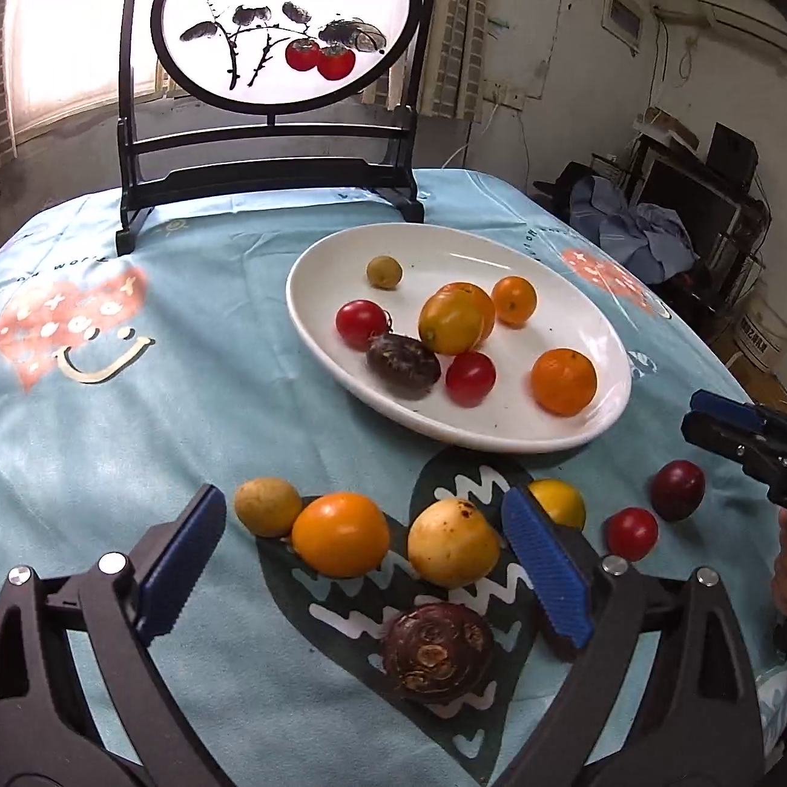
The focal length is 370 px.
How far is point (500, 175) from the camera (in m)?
1.092
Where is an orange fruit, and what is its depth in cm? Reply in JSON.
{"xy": [340, 534], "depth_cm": 13.4}
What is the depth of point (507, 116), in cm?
94.6
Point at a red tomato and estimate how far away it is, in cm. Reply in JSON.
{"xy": [471, 375], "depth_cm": 20.0}
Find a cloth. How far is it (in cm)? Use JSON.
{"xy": [61, 487], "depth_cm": 14.3}
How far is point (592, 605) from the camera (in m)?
0.059
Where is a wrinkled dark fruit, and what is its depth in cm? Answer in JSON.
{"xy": [438, 649], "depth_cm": 10.8}
